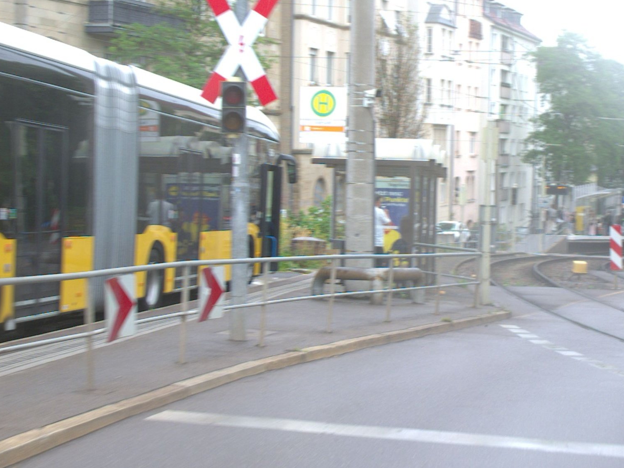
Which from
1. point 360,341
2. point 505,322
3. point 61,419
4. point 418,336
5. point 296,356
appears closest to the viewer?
point 61,419

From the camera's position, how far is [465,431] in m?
10.7

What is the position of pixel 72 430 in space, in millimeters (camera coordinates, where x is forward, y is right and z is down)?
(9335, -1577, 1285)

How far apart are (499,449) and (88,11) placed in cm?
4101

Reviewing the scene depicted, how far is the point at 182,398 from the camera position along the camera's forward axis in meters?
11.3

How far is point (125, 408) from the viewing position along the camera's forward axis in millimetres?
10591

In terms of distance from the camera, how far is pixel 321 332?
17161mm

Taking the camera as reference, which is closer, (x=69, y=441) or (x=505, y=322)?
(x=69, y=441)

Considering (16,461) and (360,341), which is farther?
(360,341)

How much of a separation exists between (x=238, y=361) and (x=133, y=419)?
3.73m

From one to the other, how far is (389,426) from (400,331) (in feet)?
25.1

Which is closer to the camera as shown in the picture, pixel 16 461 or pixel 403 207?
pixel 16 461

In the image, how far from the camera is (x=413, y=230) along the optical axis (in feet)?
93.8

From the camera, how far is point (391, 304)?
2154 cm

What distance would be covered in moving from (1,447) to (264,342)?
7.26 m

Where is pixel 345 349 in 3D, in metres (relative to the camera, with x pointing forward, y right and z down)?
(15.33, 0.37, 1.24)

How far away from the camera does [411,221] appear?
28.6 m

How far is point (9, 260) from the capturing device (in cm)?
1386

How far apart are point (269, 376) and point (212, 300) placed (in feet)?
2.94

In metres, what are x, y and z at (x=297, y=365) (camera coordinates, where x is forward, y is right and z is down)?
(13.89, -0.15, 1.28)

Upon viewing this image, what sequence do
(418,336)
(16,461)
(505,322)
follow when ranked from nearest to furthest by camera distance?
(16,461)
(418,336)
(505,322)

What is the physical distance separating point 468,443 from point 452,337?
8.95m

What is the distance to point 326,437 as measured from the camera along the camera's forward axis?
10006 millimetres
